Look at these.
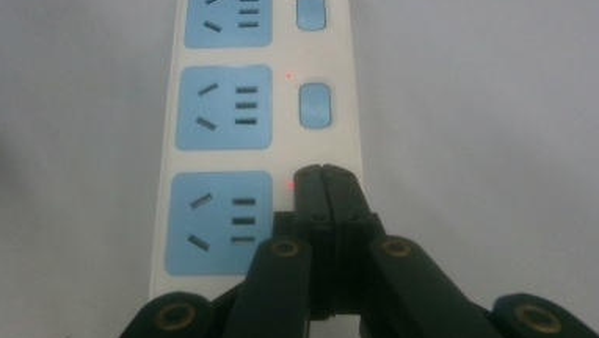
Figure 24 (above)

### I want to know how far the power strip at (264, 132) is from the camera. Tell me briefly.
12.1 centimeters from the camera.

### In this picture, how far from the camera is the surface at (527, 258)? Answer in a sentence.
It's 13.8 centimeters away.

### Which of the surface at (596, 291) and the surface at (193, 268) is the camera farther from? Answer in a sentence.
My answer is the surface at (596, 291).

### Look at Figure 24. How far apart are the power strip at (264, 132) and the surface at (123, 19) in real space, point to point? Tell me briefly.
Close to 11.0 centimeters.

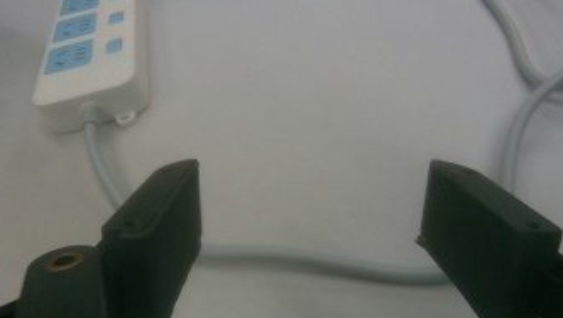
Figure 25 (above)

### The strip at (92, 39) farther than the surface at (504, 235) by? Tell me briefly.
Roughly 20.9 centimeters farther from the camera.

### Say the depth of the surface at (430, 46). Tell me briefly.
Somewhere near 27.4 centimeters.

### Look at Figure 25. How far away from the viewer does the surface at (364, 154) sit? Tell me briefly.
Around 21.9 centimeters.

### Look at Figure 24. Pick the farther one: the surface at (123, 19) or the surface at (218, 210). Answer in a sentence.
That's the surface at (123, 19).

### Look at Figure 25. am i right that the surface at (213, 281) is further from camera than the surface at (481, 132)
No

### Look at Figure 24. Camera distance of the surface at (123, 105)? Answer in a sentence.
I'd estimate 15.5 centimeters.

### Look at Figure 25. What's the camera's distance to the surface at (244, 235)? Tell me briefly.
Depth: 19.5 centimeters.

